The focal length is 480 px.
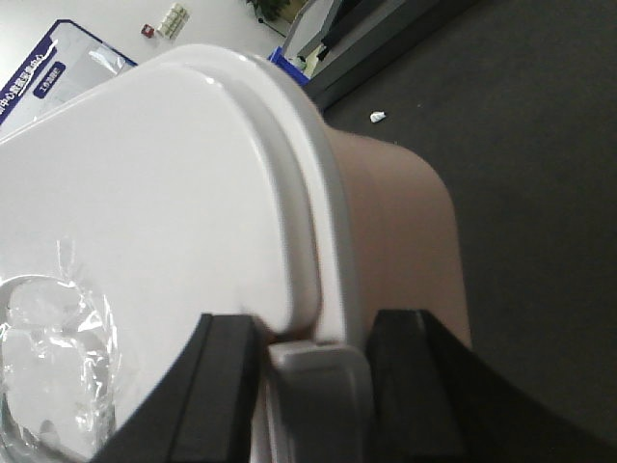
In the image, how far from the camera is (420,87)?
802mm

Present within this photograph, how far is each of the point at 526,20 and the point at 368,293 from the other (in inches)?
26.19

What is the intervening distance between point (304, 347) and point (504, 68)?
2.118ft

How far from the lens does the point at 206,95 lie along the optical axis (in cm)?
12.1

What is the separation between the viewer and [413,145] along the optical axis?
0.74 metres

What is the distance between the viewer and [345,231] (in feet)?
0.36

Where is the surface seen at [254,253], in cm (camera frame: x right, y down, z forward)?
(-1.3, 0.9, 11.0)

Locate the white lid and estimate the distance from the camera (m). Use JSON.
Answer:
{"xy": [146, 193], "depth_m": 0.135}

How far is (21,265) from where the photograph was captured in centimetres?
17.9

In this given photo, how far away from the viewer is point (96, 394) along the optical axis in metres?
0.15

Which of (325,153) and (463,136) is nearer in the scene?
(325,153)

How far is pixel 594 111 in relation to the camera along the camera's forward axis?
485 millimetres

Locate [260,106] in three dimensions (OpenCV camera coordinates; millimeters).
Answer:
(-12, -26, 117)

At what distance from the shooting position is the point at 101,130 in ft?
0.48

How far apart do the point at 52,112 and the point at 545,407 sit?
0.557ft

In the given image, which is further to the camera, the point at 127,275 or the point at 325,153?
the point at 127,275

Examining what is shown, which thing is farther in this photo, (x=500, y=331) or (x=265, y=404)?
(x=500, y=331)

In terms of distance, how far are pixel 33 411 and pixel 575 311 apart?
0.38 metres
